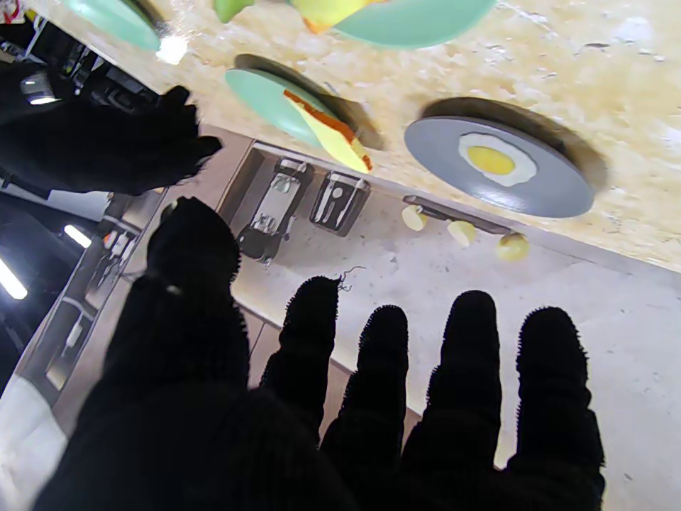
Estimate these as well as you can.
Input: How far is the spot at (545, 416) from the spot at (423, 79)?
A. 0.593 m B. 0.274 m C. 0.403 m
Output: B.
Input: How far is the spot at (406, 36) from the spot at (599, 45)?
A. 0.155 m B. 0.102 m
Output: B.
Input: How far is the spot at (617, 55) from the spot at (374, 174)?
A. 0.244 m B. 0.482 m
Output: B.
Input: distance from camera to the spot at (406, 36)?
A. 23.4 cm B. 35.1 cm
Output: A.
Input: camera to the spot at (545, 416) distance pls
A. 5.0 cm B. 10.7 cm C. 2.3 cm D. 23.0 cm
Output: B.
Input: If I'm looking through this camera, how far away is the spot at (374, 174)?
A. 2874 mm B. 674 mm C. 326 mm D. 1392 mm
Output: B.
